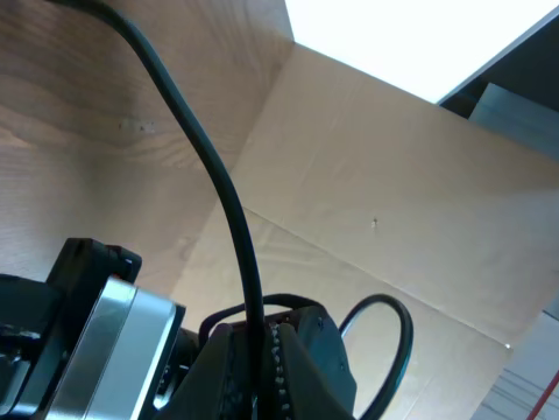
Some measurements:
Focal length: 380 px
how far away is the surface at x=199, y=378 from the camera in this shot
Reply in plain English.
Close to 2.6 inches.

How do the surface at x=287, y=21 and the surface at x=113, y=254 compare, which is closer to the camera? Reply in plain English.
The surface at x=113, y=254 is closer.

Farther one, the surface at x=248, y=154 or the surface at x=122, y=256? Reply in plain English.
The surface at x=248, y=154 is the more distant one.

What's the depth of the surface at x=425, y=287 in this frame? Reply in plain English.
35.3 inches, roughly.

